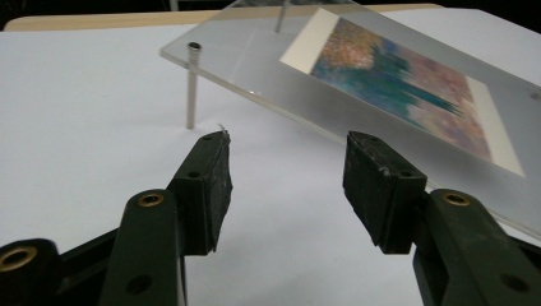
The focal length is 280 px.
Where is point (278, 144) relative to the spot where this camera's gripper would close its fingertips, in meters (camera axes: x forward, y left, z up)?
(0.110, -0.002, 0.002)

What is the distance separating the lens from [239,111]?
0.242 meters

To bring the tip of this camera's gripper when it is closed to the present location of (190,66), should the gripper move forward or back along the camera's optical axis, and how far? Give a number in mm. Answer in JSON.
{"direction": "forward", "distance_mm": 51}

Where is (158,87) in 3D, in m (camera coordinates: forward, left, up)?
(0.254, 0.103, 0.061)

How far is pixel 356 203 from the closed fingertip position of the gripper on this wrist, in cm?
3.6

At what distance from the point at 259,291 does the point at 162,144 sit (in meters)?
0.124

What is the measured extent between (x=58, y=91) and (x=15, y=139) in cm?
6.0

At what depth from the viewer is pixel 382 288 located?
14.7cm

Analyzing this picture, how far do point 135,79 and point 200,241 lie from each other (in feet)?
0.746

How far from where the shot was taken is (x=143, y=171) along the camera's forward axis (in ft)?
0.606

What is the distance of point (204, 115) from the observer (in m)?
0.233

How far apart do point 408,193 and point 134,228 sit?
7.1 cm

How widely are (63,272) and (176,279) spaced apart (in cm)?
3.3

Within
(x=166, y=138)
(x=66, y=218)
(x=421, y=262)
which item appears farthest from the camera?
(x=166, y=138)

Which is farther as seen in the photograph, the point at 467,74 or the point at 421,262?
the point at 467,74

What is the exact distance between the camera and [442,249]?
63 mm

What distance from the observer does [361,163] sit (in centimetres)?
9.5

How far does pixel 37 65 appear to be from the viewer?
0.831 ft

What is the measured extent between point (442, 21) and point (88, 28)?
1.815 ft

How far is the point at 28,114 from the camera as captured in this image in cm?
20.9

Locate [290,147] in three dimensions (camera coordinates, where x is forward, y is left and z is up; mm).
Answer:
(218, -15, 5)

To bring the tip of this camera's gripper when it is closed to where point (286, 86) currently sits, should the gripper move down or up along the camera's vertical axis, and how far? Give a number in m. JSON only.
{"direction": "up", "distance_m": 0.037}

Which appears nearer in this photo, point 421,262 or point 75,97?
point 421,262

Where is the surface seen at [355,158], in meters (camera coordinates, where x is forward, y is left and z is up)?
(0.099, -0.030, -0.002)

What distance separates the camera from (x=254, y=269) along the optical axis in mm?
147

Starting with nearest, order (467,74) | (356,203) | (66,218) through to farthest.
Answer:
(356,203) < (66,218) < (467,74)

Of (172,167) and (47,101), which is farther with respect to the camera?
(47,101)
